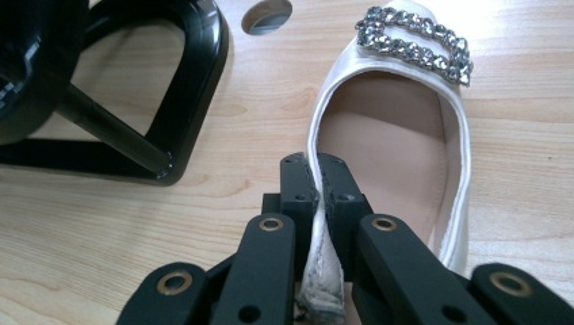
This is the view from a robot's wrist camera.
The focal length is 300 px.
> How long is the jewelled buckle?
Estimated 49 millimetres.
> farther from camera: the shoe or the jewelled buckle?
It would be the shoe.
